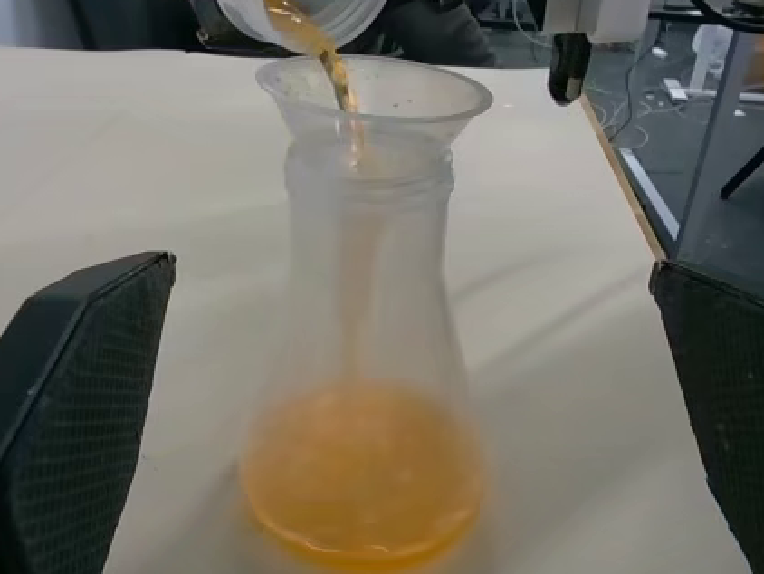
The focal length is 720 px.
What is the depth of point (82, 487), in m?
0.07
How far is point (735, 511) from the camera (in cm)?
7.9
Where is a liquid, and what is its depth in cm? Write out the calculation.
Position in the image: (334, 506)
Edges: (243, 463), (482, 489)
Size in pixels = sqrt((482 - 243)**2 + (489 - 463)**2) = 240 px
Actual size ~ 8.0 cm
Distance = focal length * actual size / size in pixels = 720 * 8.0 / 240 = 24.0 cm
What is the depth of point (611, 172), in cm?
48.3
